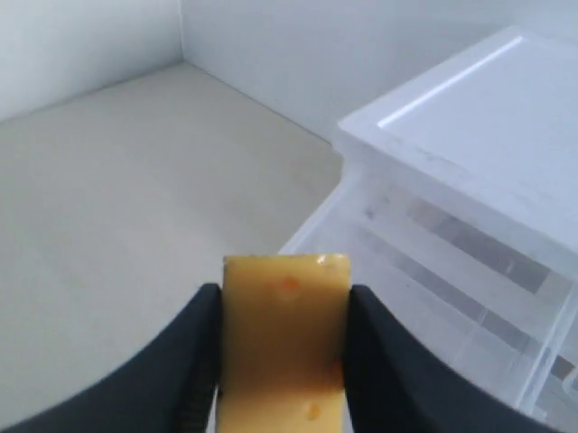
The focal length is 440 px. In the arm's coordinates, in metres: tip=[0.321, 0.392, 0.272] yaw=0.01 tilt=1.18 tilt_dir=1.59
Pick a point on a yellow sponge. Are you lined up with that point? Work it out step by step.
Yellow sponge: pixel (284, 352)
Spot straight below the gripper: (285, 316)
Gap right in the image: about 0.000 m
Gap up in the image: about -0.012 m
Image right, in the arm's axes = (cos(yaw), sin(yaw)) = (cos(0.01), sin(0.01)) = (1.000, 0.010)
Image up, in the arm's axes = (-sin(yaw), cos(yaw)) = (-0.010, 1.000)
Move = gap right * image right + gap up * image up = 0.000 * (1.000, 0.010) + (-0.012) * (-0.010, 1.000) = (0.000, -0.012) m
Goal = tip + move = (0.321, 0.392) + (0.000, -0.012) = (0.321, 0.380) m
Length of the move = sqrt(0.000^2 + (-0.012)^2) = 0.012 m
Lined up (within 0.02 m)? 0.012 < 0.02, so yes
